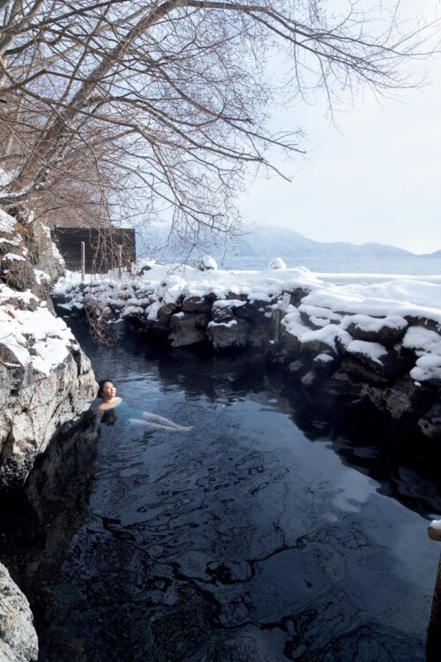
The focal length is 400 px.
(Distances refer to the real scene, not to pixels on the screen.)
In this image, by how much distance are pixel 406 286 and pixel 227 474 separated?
7.17m

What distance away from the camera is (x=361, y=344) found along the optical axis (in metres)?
7.77

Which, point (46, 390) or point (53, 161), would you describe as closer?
point (53, 161)

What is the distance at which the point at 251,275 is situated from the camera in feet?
55.8

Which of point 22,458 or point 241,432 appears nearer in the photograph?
point 22,458

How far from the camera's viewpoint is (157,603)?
301 centimetres

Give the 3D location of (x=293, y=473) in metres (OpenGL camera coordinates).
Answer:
(0.93, -1.82, -5.16)

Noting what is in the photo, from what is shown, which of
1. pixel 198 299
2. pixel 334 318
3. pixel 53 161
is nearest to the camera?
pixel 53 161

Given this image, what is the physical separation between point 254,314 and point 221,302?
1.22 meters

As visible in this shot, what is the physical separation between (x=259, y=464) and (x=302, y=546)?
67.4 inches

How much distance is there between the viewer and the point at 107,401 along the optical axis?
7.12 metres

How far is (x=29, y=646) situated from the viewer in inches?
83.4

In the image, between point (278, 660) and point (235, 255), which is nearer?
point (278, 660)

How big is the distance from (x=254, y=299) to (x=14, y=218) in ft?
30.1

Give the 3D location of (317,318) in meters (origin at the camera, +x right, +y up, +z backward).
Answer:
(2.42, 0.32, -10.01)

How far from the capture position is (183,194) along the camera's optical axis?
10.5 feet

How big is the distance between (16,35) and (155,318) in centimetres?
1320

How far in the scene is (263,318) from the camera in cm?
1378

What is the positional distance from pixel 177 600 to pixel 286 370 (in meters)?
8.25

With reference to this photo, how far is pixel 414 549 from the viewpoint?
3.72 m

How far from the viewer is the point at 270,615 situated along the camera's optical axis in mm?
2949

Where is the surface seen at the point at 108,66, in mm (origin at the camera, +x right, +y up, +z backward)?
(-837, 1967, -3002)

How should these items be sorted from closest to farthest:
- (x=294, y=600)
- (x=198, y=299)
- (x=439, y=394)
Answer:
(x=294, y=600) < (x=439, y=394) < (x=198, y=299)
